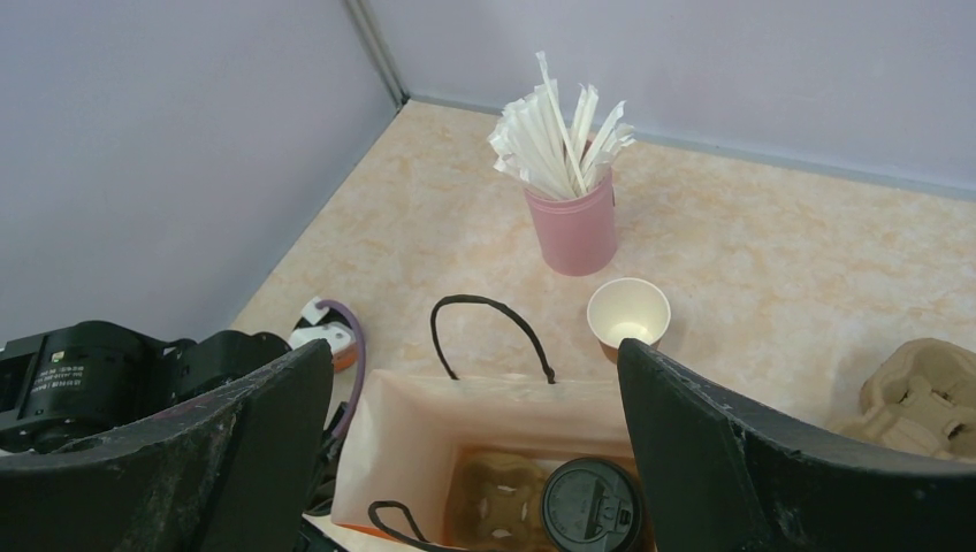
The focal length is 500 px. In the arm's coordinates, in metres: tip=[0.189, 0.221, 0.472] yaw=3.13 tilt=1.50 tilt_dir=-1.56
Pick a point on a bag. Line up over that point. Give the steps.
Bag: at (428, 419)
Spot straight below the gripper: (583, 534)
Gap right in the picture ≈ -0.126 m
Gap up in the picture ≈ 0.094 m
Picture right, in the arm's axes = (cos(yaw), sin(yaw)) = (cos(3.13), sin(3.13)) = (-1.000, 0.012)
Picture up, in the arm's axes = (-sin(yaw), cos(yaw)) = (-0.012, -1.000)
Move = gap right × picture right + gap up × picture up = -0.126 × (-1.000, 0.012) + 0.094 × (-0.012, -1.000) = (0.125, -0.096) m
Target = tip + move = (0.189, 0.221) + (0.125, -0.096) = (0.314, 0.125) m
Distance to move = √(0.125² + (-0.096)²) = 0.158 m
Already lined up (within 0.02 m)? 0.158 ≥ 0.02, so no
